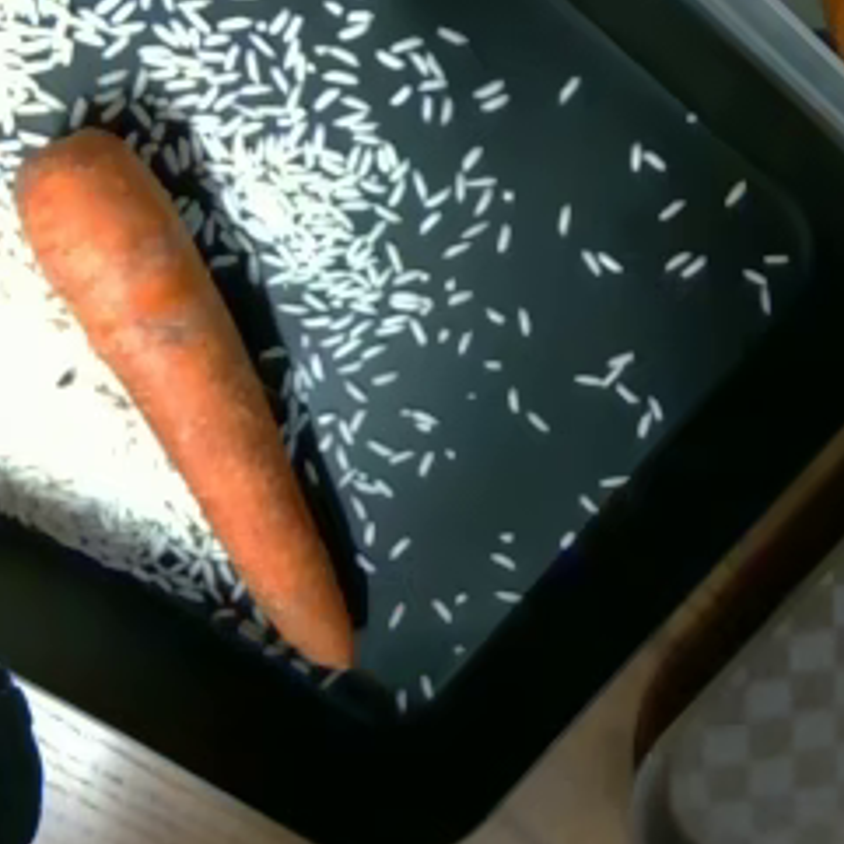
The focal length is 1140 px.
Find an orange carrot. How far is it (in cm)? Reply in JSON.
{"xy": [103, 229], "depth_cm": 21.8}
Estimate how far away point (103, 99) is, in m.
0.236
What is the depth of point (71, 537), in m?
0.262
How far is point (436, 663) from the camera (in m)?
0.289
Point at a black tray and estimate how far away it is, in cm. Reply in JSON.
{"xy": [383, 779], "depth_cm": 28.3}
